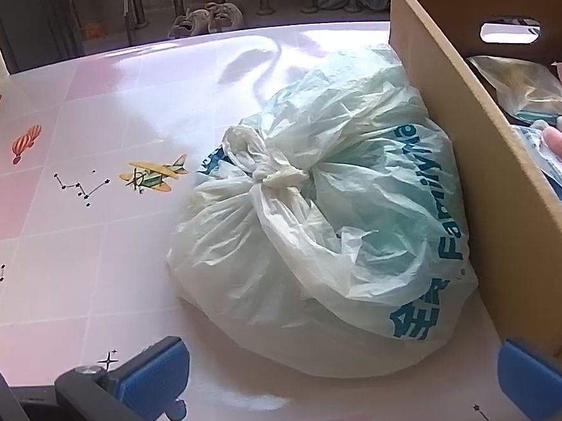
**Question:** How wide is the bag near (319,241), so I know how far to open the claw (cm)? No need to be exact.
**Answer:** 19 cm

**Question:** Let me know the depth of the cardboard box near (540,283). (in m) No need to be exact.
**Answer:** 0.25 m

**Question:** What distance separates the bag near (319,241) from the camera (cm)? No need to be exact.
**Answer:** 27 cm

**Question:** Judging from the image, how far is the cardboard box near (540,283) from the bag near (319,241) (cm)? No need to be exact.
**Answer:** 13 cm

